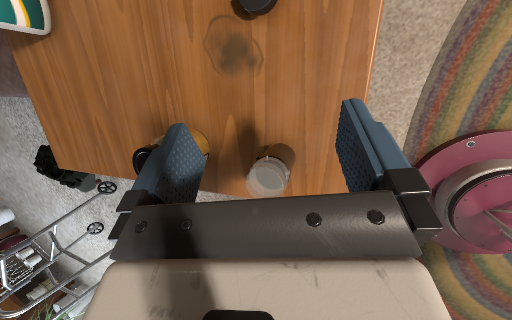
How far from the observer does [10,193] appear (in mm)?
2243

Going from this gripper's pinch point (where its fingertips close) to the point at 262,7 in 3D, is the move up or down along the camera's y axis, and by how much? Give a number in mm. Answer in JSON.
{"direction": "up", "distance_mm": 138}

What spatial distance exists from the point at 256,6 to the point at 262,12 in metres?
0.010

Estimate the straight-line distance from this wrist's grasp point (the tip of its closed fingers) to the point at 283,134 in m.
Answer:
0.127

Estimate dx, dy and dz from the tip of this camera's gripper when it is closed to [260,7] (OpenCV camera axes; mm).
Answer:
(0, -138, 68)

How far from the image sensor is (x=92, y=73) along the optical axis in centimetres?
31.6

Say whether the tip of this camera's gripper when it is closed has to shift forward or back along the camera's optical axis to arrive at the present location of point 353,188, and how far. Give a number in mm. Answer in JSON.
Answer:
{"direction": "back", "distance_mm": 29}

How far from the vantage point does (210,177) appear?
313 millimetres

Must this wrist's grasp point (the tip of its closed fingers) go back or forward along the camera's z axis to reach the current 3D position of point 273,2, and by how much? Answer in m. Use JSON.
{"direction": "forward", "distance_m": 0.070}

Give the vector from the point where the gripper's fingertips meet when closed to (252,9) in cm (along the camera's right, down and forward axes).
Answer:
(-0.8, -13.8, 7.1)

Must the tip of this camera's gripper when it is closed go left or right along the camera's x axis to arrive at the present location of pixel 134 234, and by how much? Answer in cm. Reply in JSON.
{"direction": "left", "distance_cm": 4.8}

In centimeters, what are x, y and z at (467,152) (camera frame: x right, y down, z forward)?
(82.4, -2.9, 76.0)

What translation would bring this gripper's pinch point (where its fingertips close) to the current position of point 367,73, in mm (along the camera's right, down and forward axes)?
(111, -73, 72)

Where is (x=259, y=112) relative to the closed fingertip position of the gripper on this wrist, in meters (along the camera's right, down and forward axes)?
(0.000, -0.045, 0.122)

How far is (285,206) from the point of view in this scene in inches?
2.57

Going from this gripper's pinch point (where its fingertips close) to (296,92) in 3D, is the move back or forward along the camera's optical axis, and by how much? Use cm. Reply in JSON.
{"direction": "forward", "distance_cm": 10.0}

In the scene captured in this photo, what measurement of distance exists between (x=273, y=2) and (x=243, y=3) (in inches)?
1.22

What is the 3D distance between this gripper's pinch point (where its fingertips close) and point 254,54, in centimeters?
14.7

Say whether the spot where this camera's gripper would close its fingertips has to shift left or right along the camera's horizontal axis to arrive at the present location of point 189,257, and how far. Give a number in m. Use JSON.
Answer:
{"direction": "left", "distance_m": 0.025}
